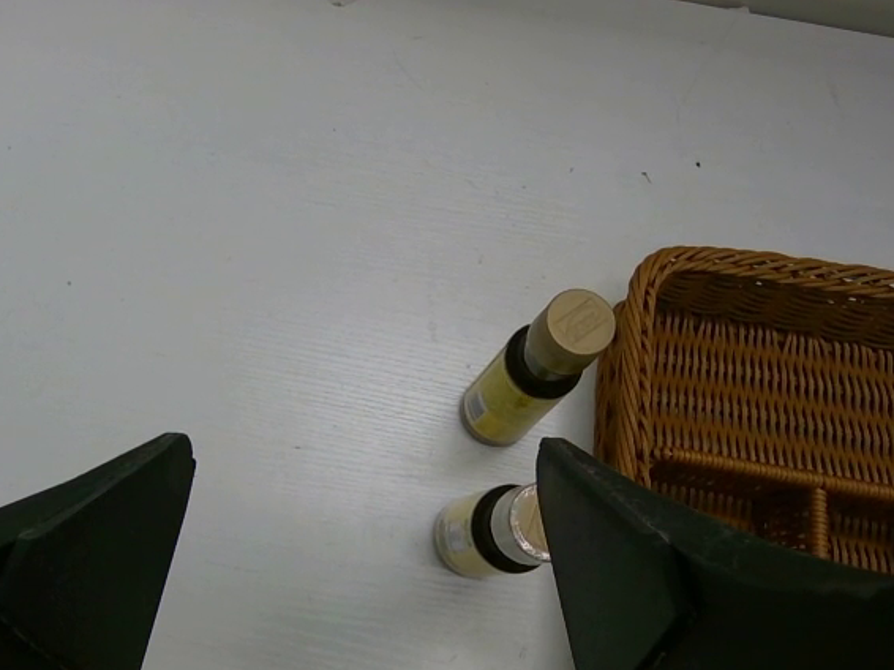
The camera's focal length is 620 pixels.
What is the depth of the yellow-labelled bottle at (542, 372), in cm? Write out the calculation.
Actual span ≈ 3.4 cm
Edge pixels: (510, 340), (564, 395)
Apparent span = √((564 − 510)² + (395 − 340)²) = 77 px
Depth = focal length × actual span ÷ apparent span = 620 × 3.4 ÷ 77 = 27.4 cm
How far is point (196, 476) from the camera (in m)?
0.363
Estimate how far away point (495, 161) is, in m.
0.435
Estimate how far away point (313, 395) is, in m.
0.380
